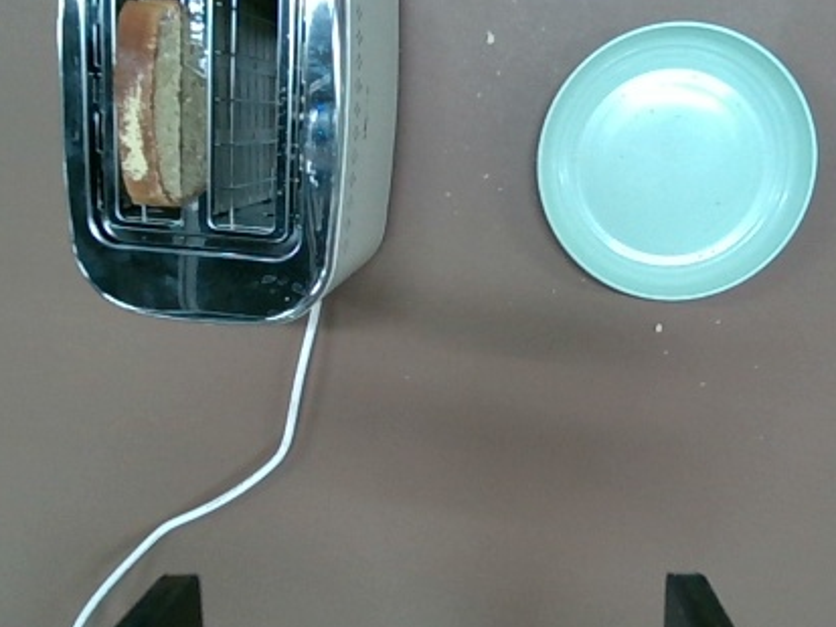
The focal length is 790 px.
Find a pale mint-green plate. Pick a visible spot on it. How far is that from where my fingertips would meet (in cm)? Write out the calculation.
Where the fingertips would meet: pixel (437, 589), depth ≈ 16.4 cm
Pale mint-green plate: pixel (679, 138), depth ≈ 57.3 cm
Forward = object depth - fingertip depth = 57.3 - 16.4 = 40.9 cm
Right of the fingertips ≈ 15.1 cm
Down from the fingertips ≈ -17.6 cm
Distance = √(forward² + right² + down²) = √(40.9² + 15.1² + (-17.6)²) = 47.0 cm
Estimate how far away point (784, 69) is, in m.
0.538
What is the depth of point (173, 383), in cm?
64.5
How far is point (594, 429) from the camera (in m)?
0.634
